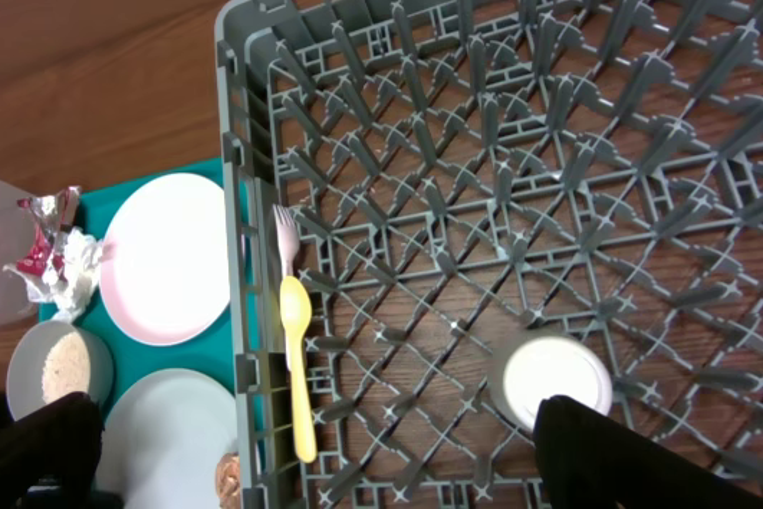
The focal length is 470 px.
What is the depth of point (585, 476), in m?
0.08
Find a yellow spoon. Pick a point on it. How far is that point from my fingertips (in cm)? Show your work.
Where the fingertips would meet: pixel (314, 419), depth ≈ 9.5 cm
Yellow spoon: pixel (293, 295), depth ≈ 40.1 cm
Forward = object depth - fingertip depth = 40.1 - 9.5 = 30.6 cm
Right of the fingertips ≈ -1.9 cm
Down from the fingertips ≈ 0.6 cm
Straight-line distance = √(forward² + right² + down²) = √(30.6² + (-1.9)² + 0.6²) = 30.7 cm
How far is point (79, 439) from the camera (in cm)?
8.8
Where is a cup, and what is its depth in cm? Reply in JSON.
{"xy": [43, 335], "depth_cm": 52.1}
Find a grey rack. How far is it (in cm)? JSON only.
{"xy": [513, 150], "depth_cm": 39.6}
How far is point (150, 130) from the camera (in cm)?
57.5
